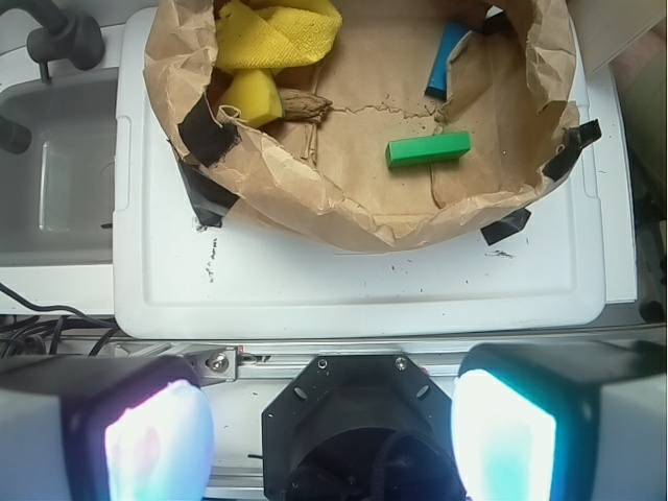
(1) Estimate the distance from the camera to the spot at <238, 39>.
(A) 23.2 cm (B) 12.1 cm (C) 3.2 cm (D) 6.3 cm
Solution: A
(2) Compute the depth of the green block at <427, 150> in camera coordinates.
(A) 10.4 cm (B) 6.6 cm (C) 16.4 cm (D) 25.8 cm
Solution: D
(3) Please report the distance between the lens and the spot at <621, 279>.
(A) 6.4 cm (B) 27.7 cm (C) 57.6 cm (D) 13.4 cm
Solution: B
